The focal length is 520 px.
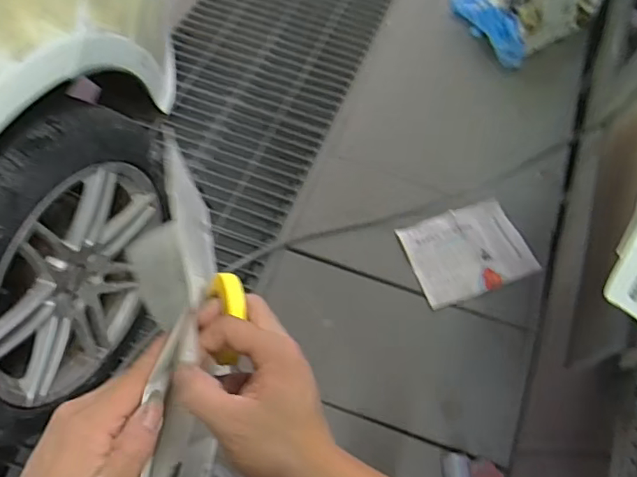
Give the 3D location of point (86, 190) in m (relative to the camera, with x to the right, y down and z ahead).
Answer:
(-0.453, -0.093, 1.058)

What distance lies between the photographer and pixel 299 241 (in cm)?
154.1

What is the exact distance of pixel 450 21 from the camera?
1.87 metres

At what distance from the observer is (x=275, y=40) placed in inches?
75.26

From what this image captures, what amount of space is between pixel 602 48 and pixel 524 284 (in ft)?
2.85

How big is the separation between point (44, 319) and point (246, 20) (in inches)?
52.42

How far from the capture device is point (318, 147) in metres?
1.69

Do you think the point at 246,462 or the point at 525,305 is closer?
the point at 246,462

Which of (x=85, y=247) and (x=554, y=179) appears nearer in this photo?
(x=85, y=247)

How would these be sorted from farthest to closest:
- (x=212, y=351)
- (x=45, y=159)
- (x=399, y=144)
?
(x=399, y=144) > (x=45, y=159) > (x=212, y=351)

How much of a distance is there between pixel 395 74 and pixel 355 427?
1169 mm

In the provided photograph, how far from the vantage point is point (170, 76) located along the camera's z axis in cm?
126.3

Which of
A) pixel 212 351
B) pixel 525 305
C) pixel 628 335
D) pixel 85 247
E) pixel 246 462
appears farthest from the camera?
pixel 525 305

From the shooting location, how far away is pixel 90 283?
3.897ft

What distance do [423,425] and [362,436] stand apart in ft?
0.58

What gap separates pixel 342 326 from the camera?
1.51 metres

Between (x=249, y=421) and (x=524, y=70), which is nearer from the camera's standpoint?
(x=249, y=421)

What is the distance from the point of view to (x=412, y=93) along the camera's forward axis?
5.813 ft

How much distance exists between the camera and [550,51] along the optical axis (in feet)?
5.87

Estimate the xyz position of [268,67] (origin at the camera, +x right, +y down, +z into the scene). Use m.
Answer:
(-0.167, -0.583, 1.837)

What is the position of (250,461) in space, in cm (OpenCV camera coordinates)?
(-4.0, 13.3, 30.7)

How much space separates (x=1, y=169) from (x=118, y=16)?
348mm

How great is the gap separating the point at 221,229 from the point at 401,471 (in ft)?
2.74
